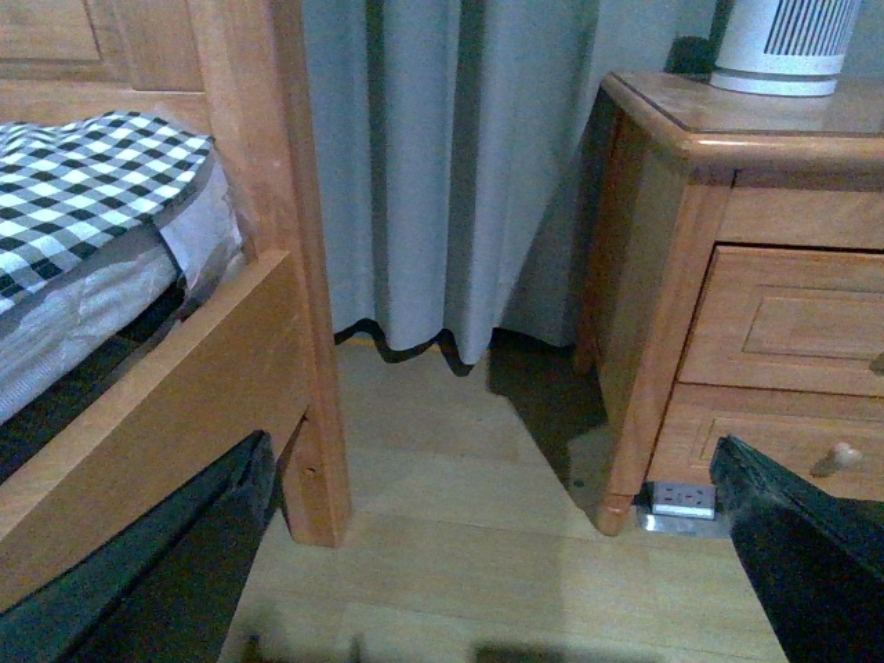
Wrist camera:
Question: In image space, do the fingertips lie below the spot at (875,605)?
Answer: no

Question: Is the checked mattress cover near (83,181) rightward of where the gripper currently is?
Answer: no

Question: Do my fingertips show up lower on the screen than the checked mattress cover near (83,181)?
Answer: yes

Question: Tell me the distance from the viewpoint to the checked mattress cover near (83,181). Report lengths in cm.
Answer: 31.8 centimeters

